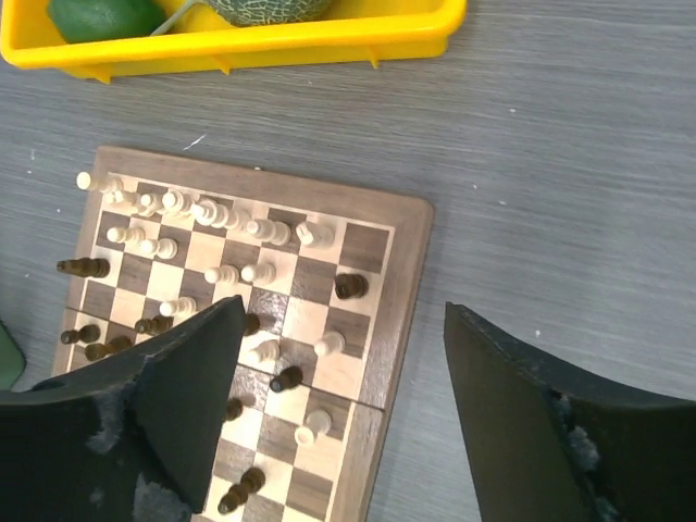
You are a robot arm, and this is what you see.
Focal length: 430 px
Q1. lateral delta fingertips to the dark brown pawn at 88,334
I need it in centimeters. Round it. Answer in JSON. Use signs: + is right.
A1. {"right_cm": -21}

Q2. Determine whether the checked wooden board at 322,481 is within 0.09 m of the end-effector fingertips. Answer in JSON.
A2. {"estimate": false}

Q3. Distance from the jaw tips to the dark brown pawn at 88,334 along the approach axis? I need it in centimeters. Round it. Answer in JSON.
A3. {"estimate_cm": 9}

